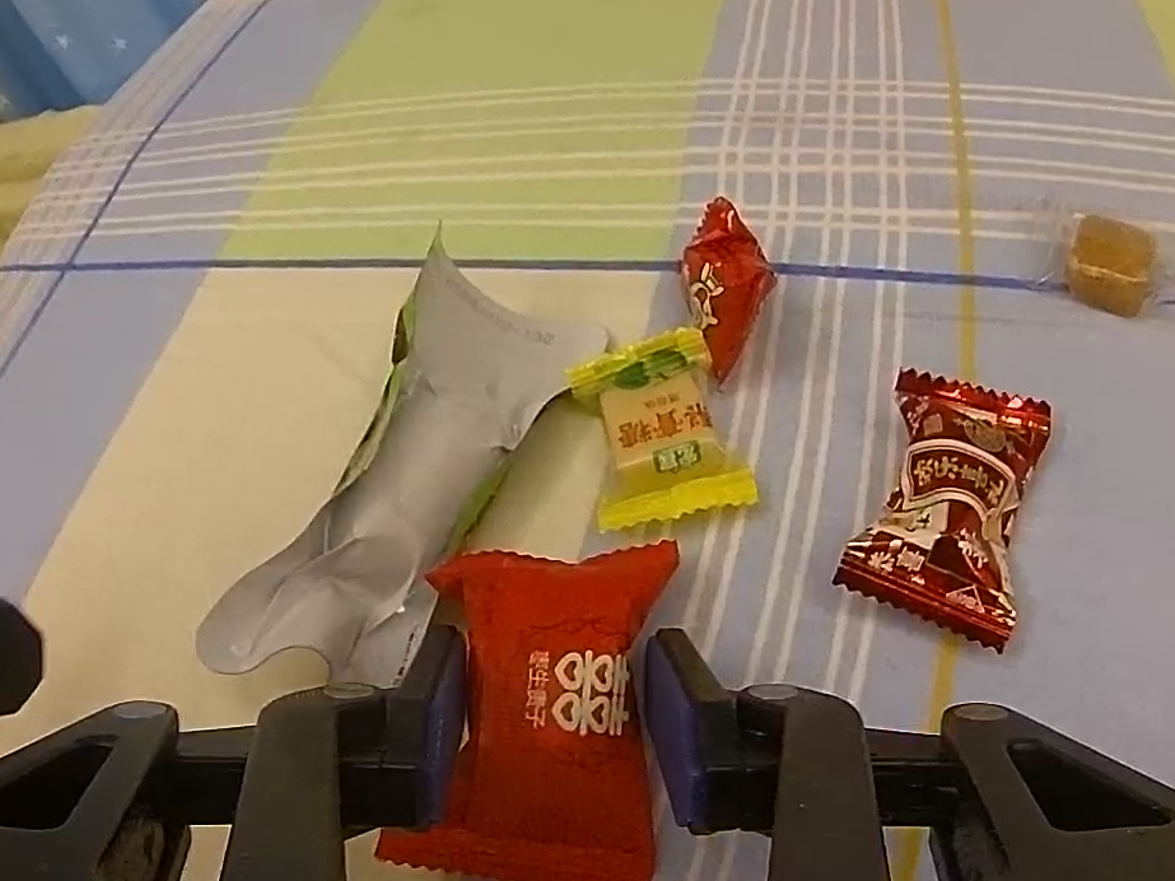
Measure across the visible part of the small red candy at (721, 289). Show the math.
Physical size ≈ 2.0 cm
Edges: (688, 300), (774, 272)
Size in pixels = sqrt((774 - 688)^2 + (300 - 272)^2) = 90 px
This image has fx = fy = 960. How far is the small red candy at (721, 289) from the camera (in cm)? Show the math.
Depth = focal length * physical size / size in pixels = 960 * 2.0 / 90 = 21.3 cm
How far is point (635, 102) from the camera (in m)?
0.281
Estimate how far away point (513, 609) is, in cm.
15.0
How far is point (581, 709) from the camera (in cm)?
15.2
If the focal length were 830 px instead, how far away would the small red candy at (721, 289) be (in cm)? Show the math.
Depth = focal length * physical size / size in pixels = 830 * 2.0 / 90 = 18.4 cm
